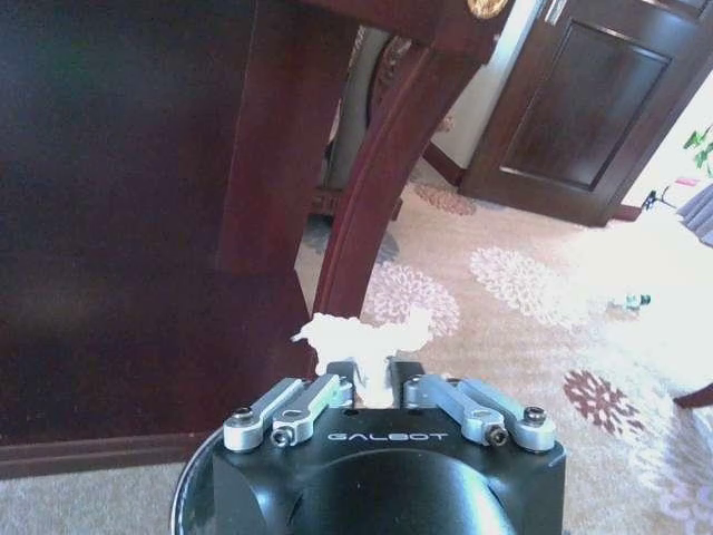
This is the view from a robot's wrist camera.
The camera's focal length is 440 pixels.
what depth is pixel 604,461 at
[a] 1.8 ft [b] 0.6 ft [c] 1.0 ft [d] 3.1 ft
Answer:
d
how much further back is pixel 502,183 compared to pixel 681,410
[a] 4.9 ft [b] 1.7 ft [c] 2.9 ft
Answer:
c
Does pixel 655,508 lie farther from the camera than pixel 635,323?
[a] Yes [b] No
Answer:
b
What is the true 3D distance from pixel 604,461 to pixel 693,381?
[a] 3.5 ft [b] 2.1 ft [c] 6.0 ft [d] 10.1 ft
Answer:
b
Give the depth of pixel 663,332 relative to the camera.
[a] 5.1 ft [b] 11.0 ft [c] 2.4 ft
Answer:
a
How far does the camera sit from pixel 693,381?
[a] 4.4 ft [b] 9.0 ft
Answer:
a
